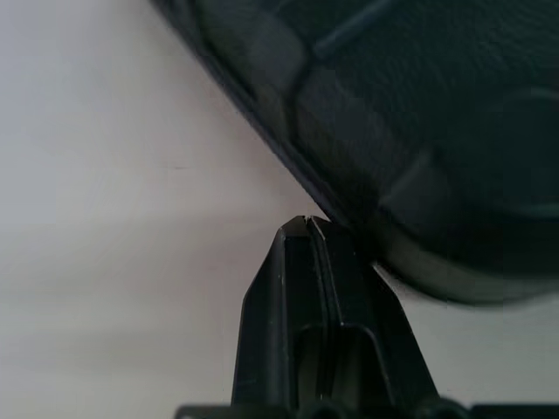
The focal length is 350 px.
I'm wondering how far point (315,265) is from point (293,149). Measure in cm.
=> approx 3.5 cm
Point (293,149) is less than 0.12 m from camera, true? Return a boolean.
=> True
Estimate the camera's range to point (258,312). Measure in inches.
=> 2.5 in or so.
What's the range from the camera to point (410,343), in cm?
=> Roughly 6.1 cm.
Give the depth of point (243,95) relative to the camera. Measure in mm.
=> It's roughly 99 mm from the lens.
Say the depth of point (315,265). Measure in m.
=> Estimated at 0.068 m.
